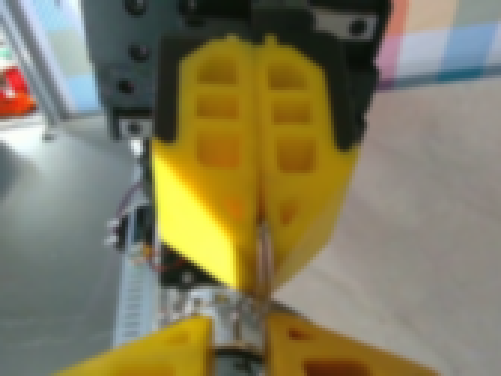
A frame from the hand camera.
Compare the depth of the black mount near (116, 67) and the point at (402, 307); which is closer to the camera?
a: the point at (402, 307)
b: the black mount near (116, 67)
b
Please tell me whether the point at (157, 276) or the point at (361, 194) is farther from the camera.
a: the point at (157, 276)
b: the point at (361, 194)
b
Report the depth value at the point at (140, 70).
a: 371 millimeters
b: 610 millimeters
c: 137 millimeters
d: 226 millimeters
c
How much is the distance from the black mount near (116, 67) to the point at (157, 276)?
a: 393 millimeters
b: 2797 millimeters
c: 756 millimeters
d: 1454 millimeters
a
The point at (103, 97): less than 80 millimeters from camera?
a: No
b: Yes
a
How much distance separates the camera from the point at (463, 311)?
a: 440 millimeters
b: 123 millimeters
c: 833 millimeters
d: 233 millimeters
a
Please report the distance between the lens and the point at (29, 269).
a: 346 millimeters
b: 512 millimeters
b
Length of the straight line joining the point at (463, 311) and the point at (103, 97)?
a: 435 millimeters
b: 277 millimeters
a
